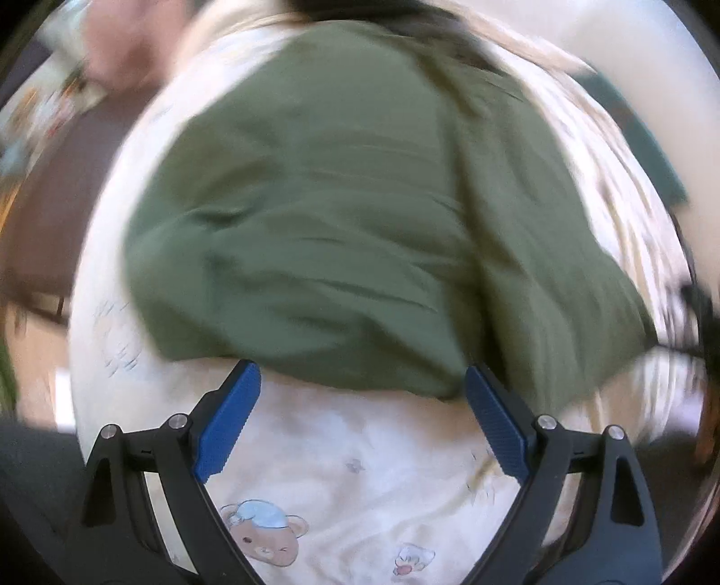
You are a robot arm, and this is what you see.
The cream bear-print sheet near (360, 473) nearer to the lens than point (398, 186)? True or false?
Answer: True
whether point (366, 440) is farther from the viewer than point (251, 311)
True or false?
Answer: True
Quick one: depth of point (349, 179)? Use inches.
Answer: 6.8
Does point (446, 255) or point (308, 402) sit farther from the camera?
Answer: point (446, 255)
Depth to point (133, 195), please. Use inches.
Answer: 6.1
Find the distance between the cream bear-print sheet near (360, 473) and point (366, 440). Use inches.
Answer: 0.9
